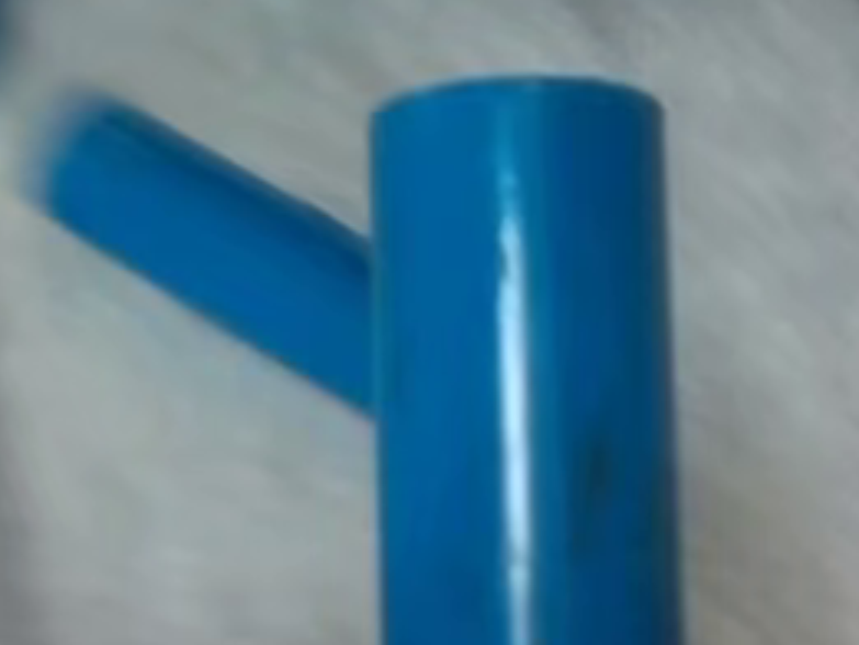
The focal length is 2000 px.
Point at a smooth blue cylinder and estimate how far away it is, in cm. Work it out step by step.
Position in the image: (528, 475)
Endpoints: (384, 574), (680, 567)
Span in the image = sqrt((680 - 384)**2 + (574 - 567)**2) = 296 px
Actual span ~ 1.4 cm
Depth = focal length * actual span / span in the image = 2000 * 1.4 / 296 = 9.5 cm
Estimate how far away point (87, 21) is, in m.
0.268
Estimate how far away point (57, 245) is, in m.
0.264
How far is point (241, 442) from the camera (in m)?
0.252
